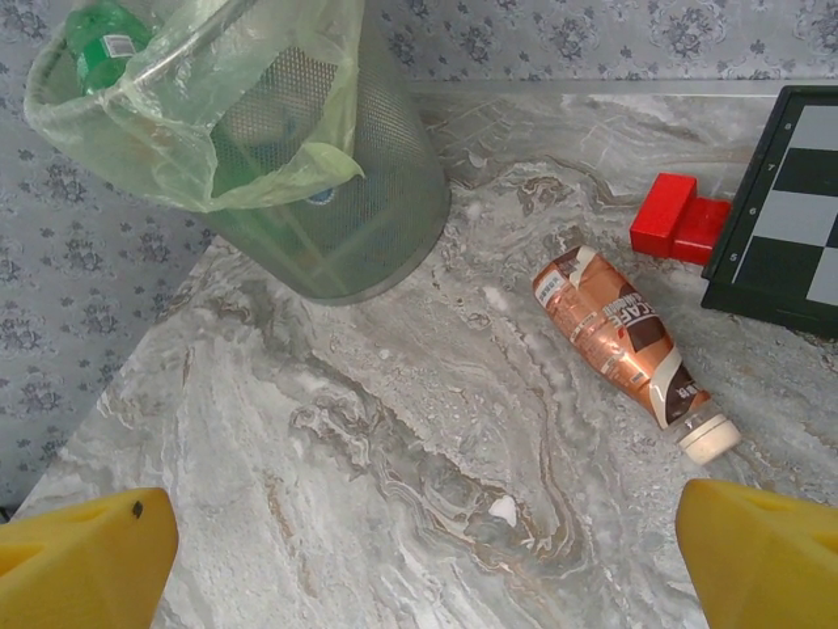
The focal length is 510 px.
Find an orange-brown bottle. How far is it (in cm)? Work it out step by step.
Pixel: (606, 320)
Endpoints: (554, 261), (723, 451)
Span in pixels = sqrt((723 - 554)**2 + (451 - 261)**2) = 254 px
Physical span ~ 16.0 cm
Distance = focal length * physical span / span in pixels = 510 * 16.0 / 254 = 32.1 cm
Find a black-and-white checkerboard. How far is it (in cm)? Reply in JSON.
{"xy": [773, 269], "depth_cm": 32.6}
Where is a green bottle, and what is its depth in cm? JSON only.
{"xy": [106, 36], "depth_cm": 36.1}
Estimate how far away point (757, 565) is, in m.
0.073
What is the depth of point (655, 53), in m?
0.500
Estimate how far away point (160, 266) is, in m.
0.712
